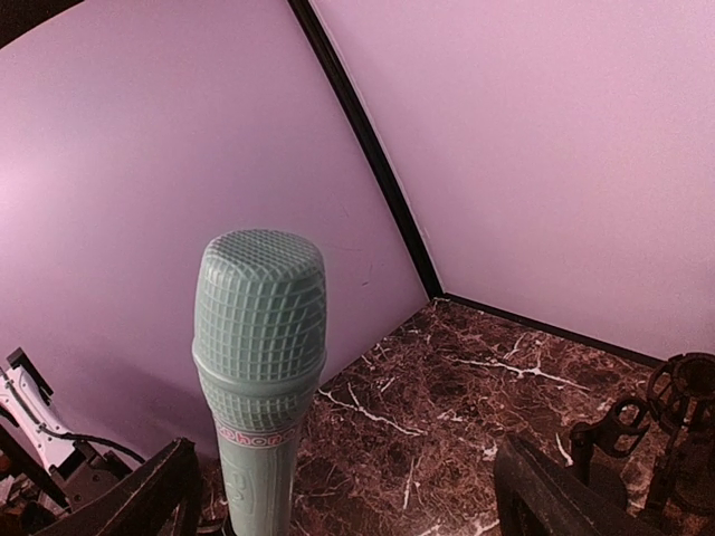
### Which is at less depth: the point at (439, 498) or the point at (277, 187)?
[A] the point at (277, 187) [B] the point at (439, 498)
[B]

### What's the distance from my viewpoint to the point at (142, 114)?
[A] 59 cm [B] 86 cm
[A]

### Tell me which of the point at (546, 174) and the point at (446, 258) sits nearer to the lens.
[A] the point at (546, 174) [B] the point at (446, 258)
[A]

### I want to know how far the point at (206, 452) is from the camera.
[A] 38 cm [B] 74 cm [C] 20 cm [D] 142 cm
[B]

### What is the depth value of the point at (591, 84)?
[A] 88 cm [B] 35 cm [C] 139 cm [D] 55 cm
[B]

